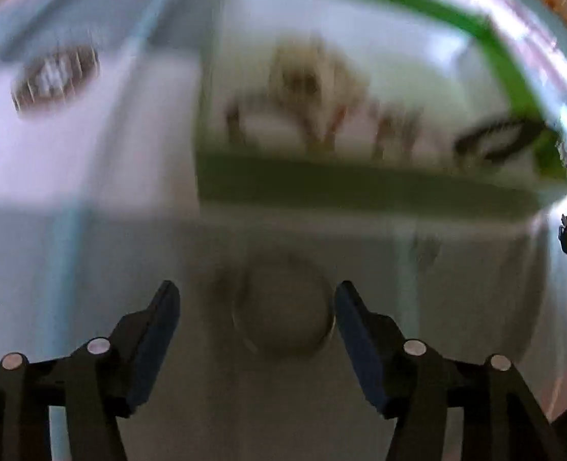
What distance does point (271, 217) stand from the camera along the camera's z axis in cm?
18.0

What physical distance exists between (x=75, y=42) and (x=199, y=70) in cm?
12.8

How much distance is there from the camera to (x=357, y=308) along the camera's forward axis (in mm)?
106

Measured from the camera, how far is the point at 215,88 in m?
0.200

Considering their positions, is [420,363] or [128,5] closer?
[420,363]

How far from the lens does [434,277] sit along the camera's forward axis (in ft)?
0.630

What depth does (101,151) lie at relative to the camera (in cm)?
16.8

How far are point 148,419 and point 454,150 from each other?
0.945 feet

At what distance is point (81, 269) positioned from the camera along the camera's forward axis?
0.477 feet

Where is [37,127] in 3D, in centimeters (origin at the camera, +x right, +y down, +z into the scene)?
(-17.4, -7.1, 16.3)

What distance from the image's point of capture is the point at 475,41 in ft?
0.814

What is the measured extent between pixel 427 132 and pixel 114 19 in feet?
0.973

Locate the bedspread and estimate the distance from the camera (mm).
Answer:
[0, 249], 134 mm

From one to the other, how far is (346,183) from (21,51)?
0.304 metres

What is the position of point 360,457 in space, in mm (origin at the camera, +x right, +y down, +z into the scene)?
(49, 135, 146)

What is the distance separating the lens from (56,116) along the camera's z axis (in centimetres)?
16.9

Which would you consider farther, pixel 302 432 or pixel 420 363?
pixel 302 432

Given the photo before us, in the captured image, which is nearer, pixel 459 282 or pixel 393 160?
pixel 393 160
